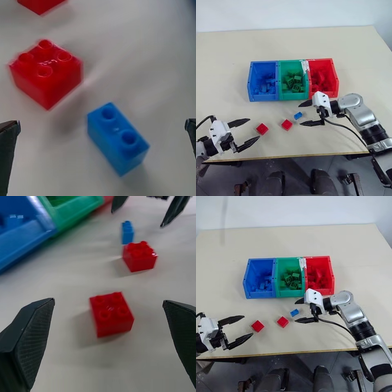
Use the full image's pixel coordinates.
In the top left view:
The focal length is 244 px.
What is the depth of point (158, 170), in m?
0.13
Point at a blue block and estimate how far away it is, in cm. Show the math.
Position in the image: (118, 139)
Opposite edges: (95, 109), (137, 165)
Span in the image = √((137 − 95)² + (165 − 109)²) = 70 px
Real span ≈ 3.6 cm
Depth = focal length × real span / span in the image = 244 × 3.6 / 70 = 12.5 cm
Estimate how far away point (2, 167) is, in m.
0.08
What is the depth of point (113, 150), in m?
0.12
